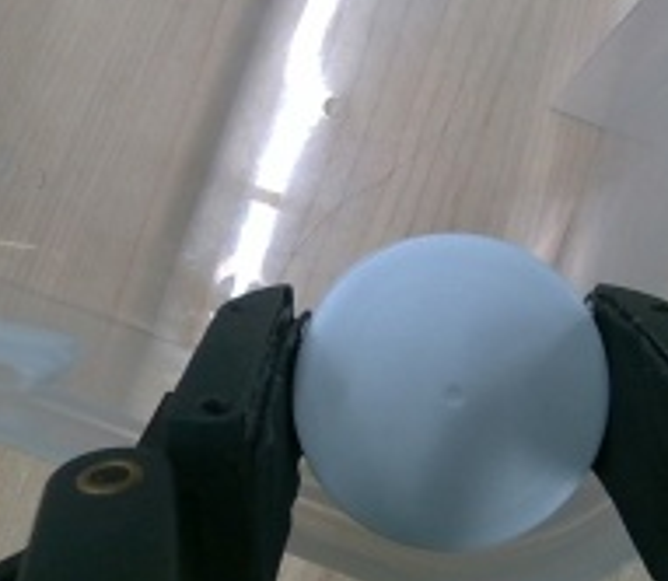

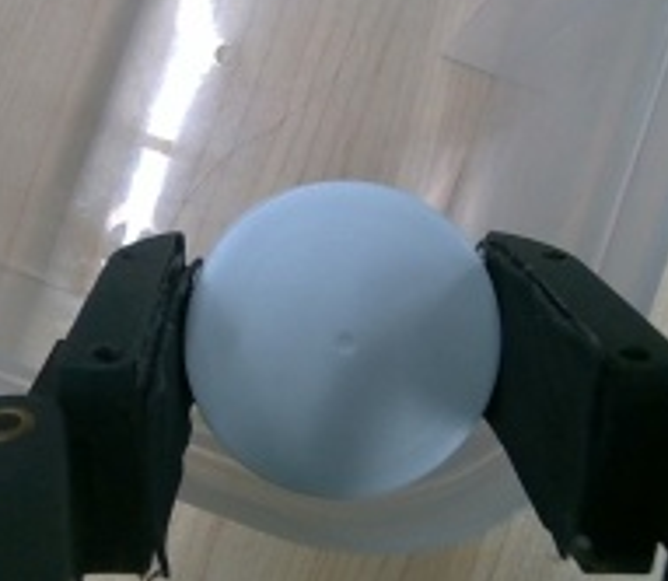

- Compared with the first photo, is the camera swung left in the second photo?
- no
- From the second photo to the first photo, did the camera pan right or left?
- left
